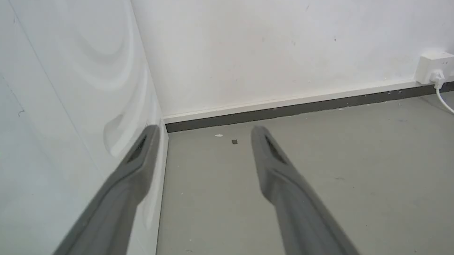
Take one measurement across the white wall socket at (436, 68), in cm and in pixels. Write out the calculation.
True size ~ 9.9 cm
Endpoints: (418, 62), (450, 73)
Size in pixels = sqrt((450 - 418)**2 + (73 - 62)**2) = 34 px
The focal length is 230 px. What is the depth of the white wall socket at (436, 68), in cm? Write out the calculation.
Distance from the camera = focal length * true size / size in pixels = 230 * 9.9 / 34 = 67.0 cm
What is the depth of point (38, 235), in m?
0.29
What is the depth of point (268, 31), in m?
0.66
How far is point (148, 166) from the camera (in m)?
0.09
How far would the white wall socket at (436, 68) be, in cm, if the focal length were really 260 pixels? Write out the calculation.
Distance from the camera = focal length * true size / size in pixels = 260 * 9.9 / 34 = 75.7 cm
